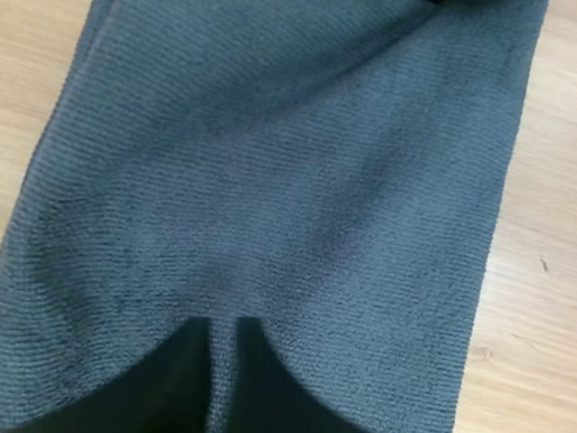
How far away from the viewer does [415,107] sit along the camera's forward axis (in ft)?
0.60

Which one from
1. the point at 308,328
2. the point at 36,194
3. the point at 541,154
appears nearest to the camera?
the point at 36,194

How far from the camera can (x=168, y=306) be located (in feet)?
0.52

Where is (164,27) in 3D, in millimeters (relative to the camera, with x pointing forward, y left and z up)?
(144, 41, 63)

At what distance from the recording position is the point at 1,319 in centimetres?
14.1

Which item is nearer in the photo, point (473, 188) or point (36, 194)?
point (36, 194)

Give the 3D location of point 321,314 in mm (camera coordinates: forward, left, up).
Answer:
(169, -13, -38)

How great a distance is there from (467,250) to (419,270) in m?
0.02

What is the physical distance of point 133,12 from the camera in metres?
0.14

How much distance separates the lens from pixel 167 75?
0.15m

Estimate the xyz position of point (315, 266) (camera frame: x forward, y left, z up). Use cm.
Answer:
(17.0, -1.0, -2.0)

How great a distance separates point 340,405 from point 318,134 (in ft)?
0.35

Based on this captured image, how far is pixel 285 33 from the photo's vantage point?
0.16 m

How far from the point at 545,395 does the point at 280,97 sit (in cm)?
17.8

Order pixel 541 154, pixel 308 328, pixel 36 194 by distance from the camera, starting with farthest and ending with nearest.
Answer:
pixel 541 154 → pixel 308 328 → pixel 36 194

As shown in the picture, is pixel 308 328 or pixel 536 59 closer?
pixel 308 328

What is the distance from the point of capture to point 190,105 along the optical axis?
15.5 centimetres

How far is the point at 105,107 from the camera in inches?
5.64

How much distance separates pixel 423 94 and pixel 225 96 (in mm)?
83

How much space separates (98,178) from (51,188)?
15 mm

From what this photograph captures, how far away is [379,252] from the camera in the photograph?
0.17 m

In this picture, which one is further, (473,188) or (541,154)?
(541,154)

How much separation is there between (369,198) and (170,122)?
82 mm
